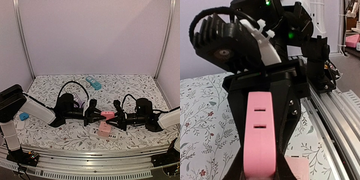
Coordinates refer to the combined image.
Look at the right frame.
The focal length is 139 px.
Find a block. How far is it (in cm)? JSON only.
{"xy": [259, 131], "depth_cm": 7.2}
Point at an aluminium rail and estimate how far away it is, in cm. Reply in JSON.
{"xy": [349, 119], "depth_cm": 27.6}
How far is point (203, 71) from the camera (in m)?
0.665
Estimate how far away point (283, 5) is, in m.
0.242
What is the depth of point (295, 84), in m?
0.152
